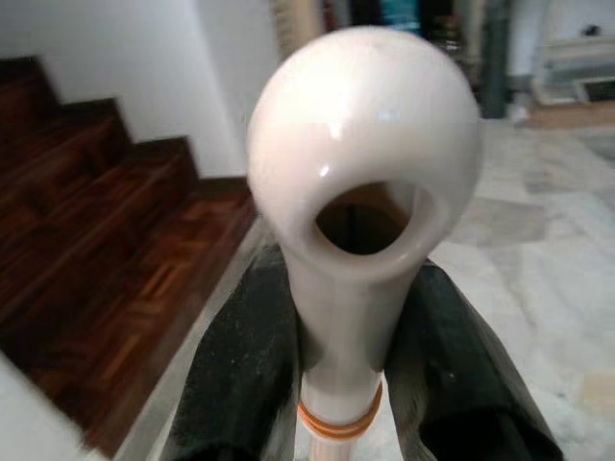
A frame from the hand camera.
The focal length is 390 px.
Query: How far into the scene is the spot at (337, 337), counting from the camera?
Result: Roughly 0.069 m
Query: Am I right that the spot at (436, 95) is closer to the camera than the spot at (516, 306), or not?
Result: Yes
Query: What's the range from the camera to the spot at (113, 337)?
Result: Roughly 0.872 m
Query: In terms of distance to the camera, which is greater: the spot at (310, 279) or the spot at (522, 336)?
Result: The spot at (522, 336)
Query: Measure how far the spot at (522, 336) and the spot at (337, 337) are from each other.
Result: Roughly 0.975 m
